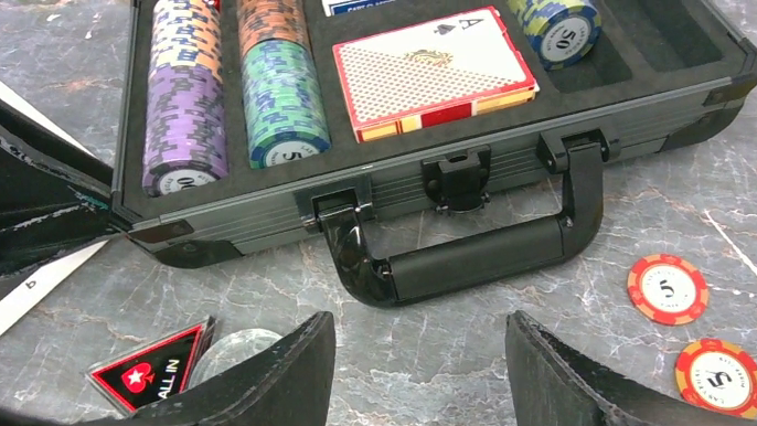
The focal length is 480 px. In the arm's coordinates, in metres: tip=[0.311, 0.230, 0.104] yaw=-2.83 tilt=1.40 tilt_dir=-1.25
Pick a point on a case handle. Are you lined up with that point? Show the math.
Case handle: pixel (393, 281)
Spot straight below the gripper: (433, 395)
Error right in the image ≈ -0.018 m
Error up in the image ≈ 0.050 m
Image right, in the arm's axes = (cos(yaw), sin(yaw)) = (cos(-2.83), sin(-2.83)) = (-0.952, -0.307)
Image up, in the arm's axes = (-sin(yaw), cos(yaw)) = (0.307, -0.952)
Move = error right · image right + error up · image up = -0.018 · (-0.952, -0.307) + 0.050 · (0.307, -0.952) = (0.032, -0.042) m
Target = tip + move = (0.311, 0.230) + (0.032, -0.042) = (0.343, 0.188) m
Distance to move = √(0.032² + (-0.042)²) = 0.053 m
Lined up (within 0.02 m)? 0.053 ≥ 0.02, so no
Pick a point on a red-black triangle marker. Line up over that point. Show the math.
Red-black triangle marker: pixel (139, 377)
Spot straight below the gripper: (433, 395)
Error right in the image ≈ -0.147 m
Error up in the image ≈ 0.009 m
Image right, in the arm's axes = (cos(yaw), sin(yaw)) = (cos(-2.83), sin(-2.83)) = (-0.952, -0.307)
Image up, in the arm's axes = (-sin(yaw), cos(yaw)) = (0.307, -0.952)
Move = error right · image right + error up · image up = -0.147 · (-0.952, -0.307) + 0.009 · (0.307, -0.952) = (0.143, 0.037) m
Target = tip + move = (0.311, 0.230) + (0.143, 0.037) = (0.454, 0.267) m
Distance to move = √(0.143² + 0.037²) = 0.148 m
Lined up already (within 0.02 m)? 0.148 ≥ 0.02, so no
